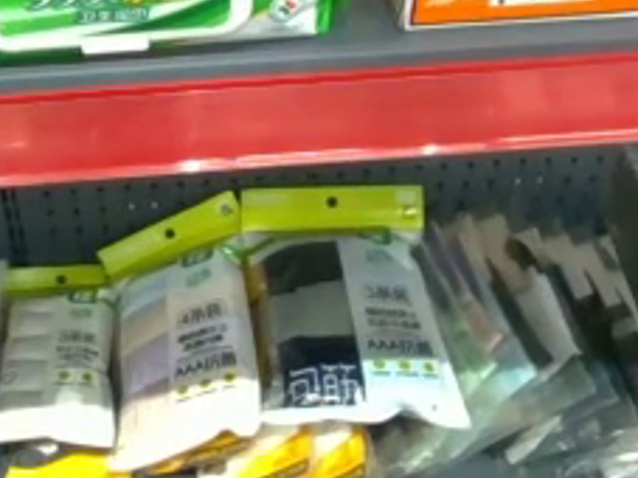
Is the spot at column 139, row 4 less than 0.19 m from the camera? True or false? False
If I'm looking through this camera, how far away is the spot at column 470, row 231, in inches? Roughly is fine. It's roughly 34 in from the lens.
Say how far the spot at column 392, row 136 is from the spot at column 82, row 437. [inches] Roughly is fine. roughly 16 in
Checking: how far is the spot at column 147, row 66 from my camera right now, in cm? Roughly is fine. Somewhere near 39 cm.
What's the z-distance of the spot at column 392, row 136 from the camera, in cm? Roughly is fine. It's 42 cm away.
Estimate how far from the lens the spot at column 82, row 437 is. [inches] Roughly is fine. The depth is 28 in.
